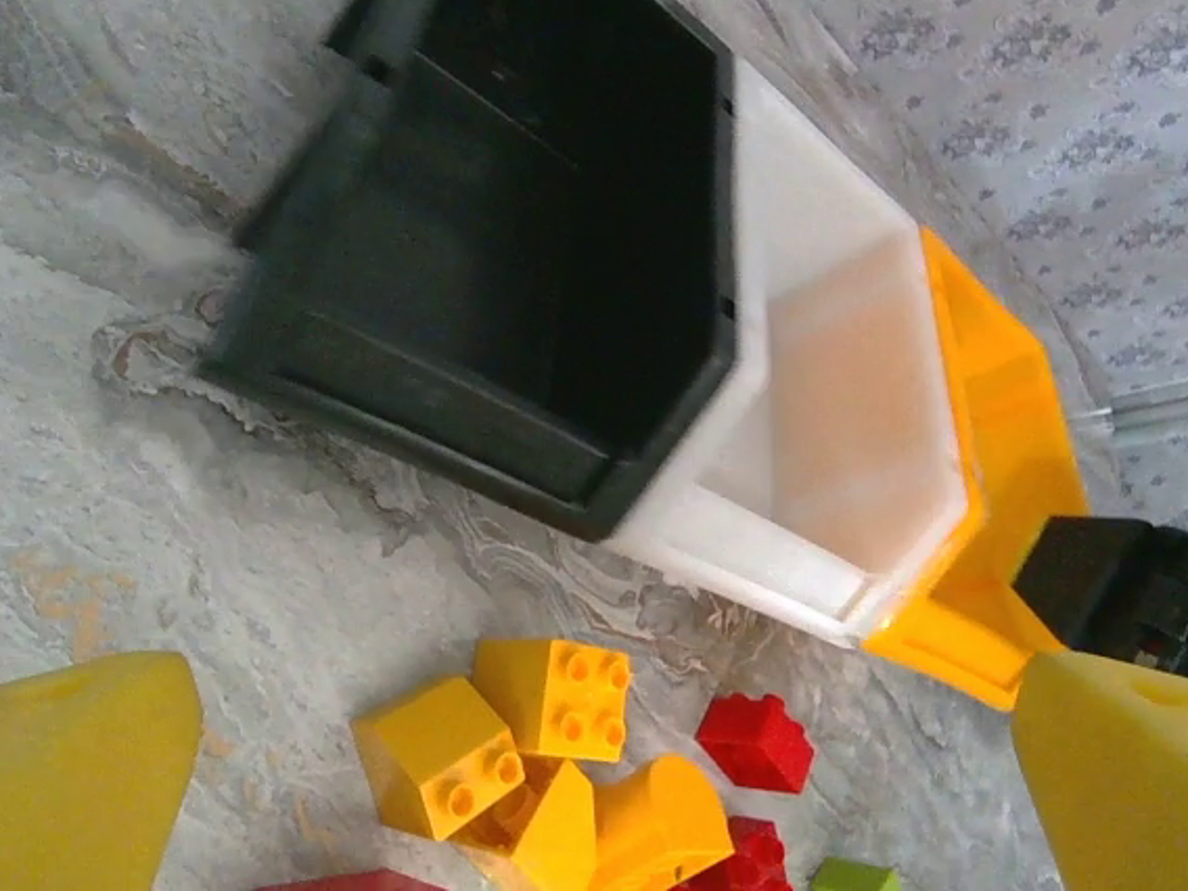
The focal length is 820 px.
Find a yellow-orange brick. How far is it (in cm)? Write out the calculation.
Pixel: (523, 726)
Opposite edges: (480, 690), (626, 705)
Apparent size = sqrt((626 - 480)^2 + (705 - 690)^2) = 147 px
Actual size ≈ 4.5 cm
Depth = focal length * actual size / apparent size = 820 * 4.5 / 147 = 25.1 cm
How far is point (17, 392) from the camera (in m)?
0.20
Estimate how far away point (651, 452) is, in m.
0.22
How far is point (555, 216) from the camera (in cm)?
30.9
